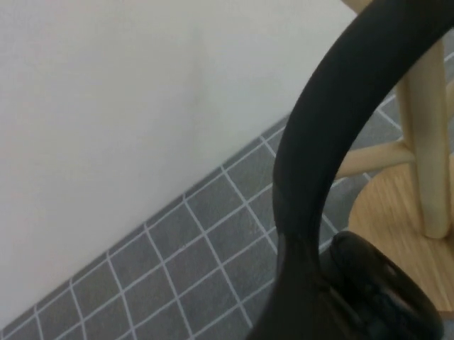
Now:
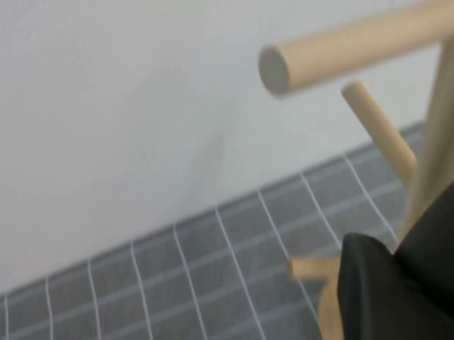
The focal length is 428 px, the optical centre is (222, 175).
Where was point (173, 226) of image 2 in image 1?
[182, 195]
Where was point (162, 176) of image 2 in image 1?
[152, 142]
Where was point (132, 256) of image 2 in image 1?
[147, 235]
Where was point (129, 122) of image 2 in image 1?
[97, 86]
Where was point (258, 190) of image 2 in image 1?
[261, 137]
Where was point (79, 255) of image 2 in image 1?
[95, 247]
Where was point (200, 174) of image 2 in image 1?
[192, 131]
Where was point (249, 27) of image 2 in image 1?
out of view
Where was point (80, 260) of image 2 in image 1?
[98, 252]
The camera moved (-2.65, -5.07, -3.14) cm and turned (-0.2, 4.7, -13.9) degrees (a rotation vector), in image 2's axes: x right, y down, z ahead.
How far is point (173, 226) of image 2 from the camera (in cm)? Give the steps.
In image 1: (182, 195)
Lens distortion: small
Corrected for the turn = (182, 195) rotated by (0.2, -4.7, 13.9) degrees = (143, 179)
Shift in y = 179 - 226 = -47 px
Pixels from centre = 179 - 175 = 4 px
Depth = (focal length * move down - pixels from centre * move ahead) / shift = (428 * (-5.07) - 4 * (-3.14)) / (-47) = (-2169.96 - (-12.56)) / (-47) = -2157.4 / (-47) = 45.9 cm
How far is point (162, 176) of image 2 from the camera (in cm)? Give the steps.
In image 1: (152, 142)
Lens distortion: small
Corrected for the turn = (152, 142) rotated by (0.2, -4.7, 13.9) degrees = (126, 120)
Shift in y = 120 - 176 = -56 px
Pixels from centre = 120 - 175 = -55 px
Depth = (focal length * move down - pixels from centre * move ahead) / shift = (428 * (-5.07) - (-55) * (-3.14)) / (-56) = (-2169.96 - 172.7) / (-56) = -2342.66 / (-56) = 41.8 cm
